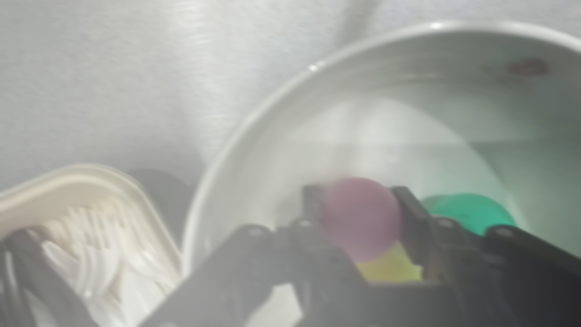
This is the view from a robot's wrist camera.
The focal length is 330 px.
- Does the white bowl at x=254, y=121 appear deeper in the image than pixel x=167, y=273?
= No.
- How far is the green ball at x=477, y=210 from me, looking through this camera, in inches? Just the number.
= 5.5
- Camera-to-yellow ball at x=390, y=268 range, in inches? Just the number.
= 6.0
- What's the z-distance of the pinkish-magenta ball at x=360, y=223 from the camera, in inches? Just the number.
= 5.6
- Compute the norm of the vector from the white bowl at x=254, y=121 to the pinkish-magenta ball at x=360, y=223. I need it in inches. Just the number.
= 2.5
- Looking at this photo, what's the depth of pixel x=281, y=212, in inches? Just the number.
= 6.8
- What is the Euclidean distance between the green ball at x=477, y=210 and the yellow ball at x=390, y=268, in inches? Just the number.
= 1.8
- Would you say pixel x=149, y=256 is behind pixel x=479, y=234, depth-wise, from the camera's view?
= Yes.
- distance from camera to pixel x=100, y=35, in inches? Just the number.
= 6.5
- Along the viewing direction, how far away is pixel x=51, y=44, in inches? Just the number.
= 6.5
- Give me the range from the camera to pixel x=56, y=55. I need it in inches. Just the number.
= 6.6
